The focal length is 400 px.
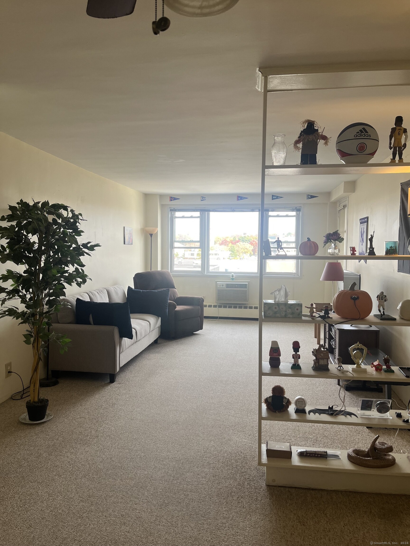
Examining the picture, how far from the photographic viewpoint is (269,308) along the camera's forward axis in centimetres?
248

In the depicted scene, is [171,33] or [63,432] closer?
[171,33]

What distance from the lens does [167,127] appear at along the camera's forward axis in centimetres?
353

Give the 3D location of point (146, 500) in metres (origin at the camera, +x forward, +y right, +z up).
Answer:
(2.28, -0.34, -1.30)

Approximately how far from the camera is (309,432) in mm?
3123

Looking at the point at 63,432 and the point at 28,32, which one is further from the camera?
the point at 63,432

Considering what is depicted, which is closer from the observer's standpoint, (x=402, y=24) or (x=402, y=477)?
(x=402, y=24)

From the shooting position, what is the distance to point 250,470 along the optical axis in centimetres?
259

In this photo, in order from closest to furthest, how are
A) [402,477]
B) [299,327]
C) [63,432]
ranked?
[402,477] → [63,432] → [299,327]

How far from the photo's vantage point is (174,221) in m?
8.34

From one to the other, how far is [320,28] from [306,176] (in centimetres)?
414

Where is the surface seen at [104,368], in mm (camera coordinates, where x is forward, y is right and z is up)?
(4223, -1058, -1013)

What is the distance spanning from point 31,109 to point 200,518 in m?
3.01

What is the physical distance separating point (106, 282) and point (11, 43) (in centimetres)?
426

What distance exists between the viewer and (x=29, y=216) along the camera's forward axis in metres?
3.11

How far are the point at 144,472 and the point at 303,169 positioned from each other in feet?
7.06

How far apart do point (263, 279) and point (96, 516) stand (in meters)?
6.26

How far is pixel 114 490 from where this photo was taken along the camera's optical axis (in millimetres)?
2365

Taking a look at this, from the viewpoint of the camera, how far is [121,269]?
670 centimetres

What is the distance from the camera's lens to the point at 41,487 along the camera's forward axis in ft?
7.86

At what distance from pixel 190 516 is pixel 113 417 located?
143cm

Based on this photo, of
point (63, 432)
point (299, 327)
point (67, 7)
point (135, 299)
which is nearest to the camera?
point (67, 7)

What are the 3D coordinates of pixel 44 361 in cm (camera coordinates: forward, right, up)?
(436, -175, -96)
